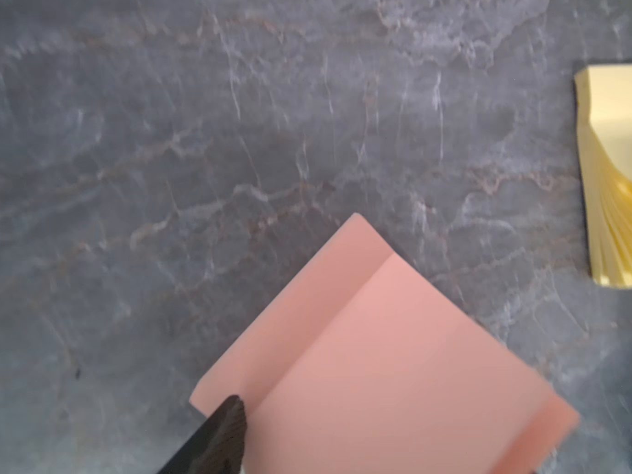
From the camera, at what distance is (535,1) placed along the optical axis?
10.7cm

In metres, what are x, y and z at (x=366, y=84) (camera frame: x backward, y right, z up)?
(-0.108, 0.018, 0.050)

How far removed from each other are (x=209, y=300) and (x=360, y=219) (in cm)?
5.8

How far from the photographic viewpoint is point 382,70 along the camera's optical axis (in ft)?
0.353

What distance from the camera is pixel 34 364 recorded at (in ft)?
0.352

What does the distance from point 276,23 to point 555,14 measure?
4.05 inches

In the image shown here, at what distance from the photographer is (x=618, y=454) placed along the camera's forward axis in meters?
0.113

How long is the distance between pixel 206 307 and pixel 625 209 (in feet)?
0.473

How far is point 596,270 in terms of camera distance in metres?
0.107

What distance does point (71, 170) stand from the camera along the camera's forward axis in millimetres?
106

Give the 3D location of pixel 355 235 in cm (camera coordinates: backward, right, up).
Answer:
(-10.8, 1.4, 0.1)

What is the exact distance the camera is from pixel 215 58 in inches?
4.18

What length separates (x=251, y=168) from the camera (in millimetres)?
107

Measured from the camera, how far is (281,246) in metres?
0.108

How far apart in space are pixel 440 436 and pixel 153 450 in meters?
0.094

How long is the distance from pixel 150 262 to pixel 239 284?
3.0 cm

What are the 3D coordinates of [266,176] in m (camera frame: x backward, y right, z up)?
(-0.107, -0.016, 0.019)

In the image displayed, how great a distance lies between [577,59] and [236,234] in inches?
5.50
